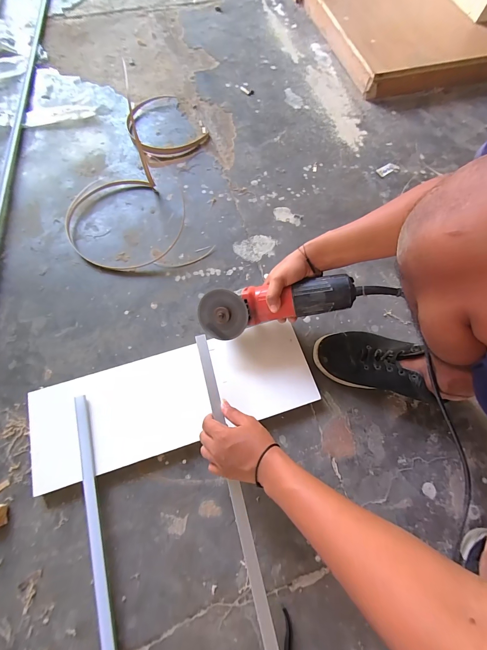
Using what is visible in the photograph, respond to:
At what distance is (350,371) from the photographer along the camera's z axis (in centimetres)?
51.2

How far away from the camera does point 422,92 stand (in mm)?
836

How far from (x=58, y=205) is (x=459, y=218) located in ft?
2.647

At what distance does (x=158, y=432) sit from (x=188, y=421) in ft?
0.181

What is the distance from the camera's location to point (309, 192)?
2.321 feet

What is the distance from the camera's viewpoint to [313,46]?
0.924 m

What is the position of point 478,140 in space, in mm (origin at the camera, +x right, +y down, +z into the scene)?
(679, -534, 808)

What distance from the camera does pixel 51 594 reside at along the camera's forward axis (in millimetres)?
423

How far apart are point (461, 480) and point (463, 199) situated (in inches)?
20.04

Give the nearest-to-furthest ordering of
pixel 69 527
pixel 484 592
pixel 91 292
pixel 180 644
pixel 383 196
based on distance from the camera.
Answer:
pixel 484 592, pixel 180 644, pixel 69 527, pixel 91 292, pixel 383 196

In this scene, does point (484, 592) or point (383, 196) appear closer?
point (484, 592)

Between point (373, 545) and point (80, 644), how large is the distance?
1.550ft

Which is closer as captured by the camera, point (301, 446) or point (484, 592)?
point (484, 592)

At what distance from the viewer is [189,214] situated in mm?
675

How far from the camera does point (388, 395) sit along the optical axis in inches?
21.03

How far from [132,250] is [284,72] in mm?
773

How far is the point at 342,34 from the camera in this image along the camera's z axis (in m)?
0.868

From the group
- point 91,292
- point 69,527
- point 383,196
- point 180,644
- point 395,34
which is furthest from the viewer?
point 395,34

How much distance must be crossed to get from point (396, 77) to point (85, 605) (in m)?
1.362

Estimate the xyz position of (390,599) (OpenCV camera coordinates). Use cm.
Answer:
(10.9, 20.4, 20.8)

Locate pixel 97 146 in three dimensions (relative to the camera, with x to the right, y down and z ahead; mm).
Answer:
(-387, -471, 740)

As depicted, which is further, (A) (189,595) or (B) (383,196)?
(B) (383,196)

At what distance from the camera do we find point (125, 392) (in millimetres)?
514
